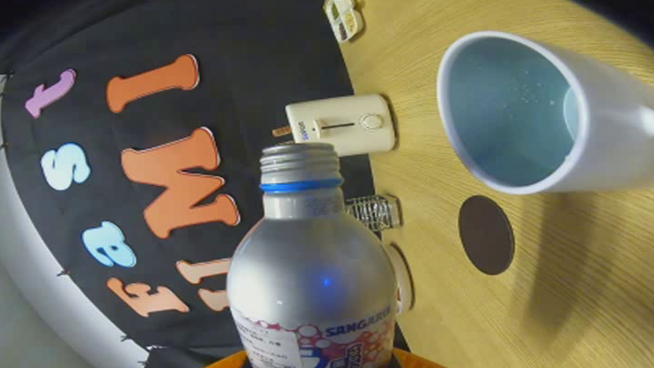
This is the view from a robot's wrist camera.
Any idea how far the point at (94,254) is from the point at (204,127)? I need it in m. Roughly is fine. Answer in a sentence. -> The vector from the point at (94,254) to the point at (204,127) has a length of 0.73 m.
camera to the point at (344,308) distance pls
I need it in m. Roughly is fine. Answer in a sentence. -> From where the picture was taken, the point at (344,308) is about 0.08 m away.
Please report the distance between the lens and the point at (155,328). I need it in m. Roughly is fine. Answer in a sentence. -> In this image, the depth of the point at (155,328) is roughly 1.12 m.
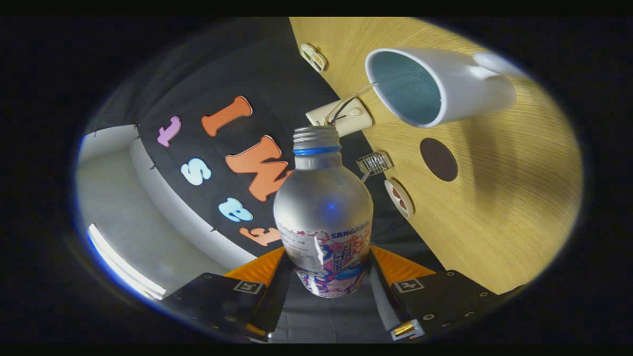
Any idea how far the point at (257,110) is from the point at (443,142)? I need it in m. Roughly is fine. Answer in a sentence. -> The vector from the point at (257,110) to the point at (443,142) has a length of 0.76 m.
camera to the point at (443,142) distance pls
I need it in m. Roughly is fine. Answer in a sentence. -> From where the picture was taken, the point at (443,142) is about 0.19 m away.
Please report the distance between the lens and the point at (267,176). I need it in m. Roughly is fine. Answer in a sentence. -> In this image, the depth of the point at (267,176) is roughly 0.94 m.
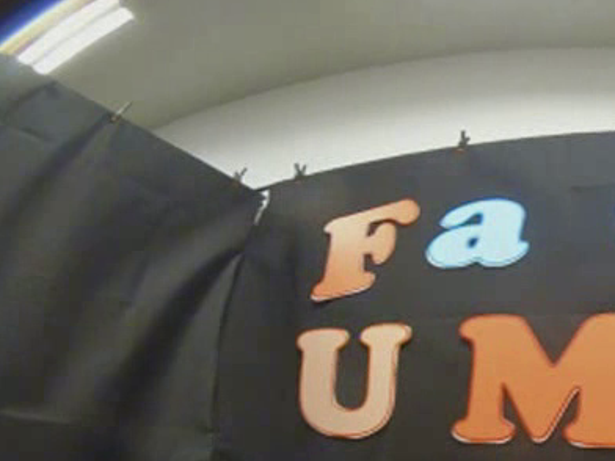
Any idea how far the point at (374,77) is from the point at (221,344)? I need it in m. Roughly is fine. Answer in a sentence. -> The vector from the point at (374,77) to the point at (221,344) has a length of 1.23 m.
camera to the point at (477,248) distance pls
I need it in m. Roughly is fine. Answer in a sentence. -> From where the picture was taken, the point at (477,248) is about 1.11 m away.
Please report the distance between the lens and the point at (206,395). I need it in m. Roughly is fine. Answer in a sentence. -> In this image, the depth of the point at (206,395) is roughly 1.49 m.
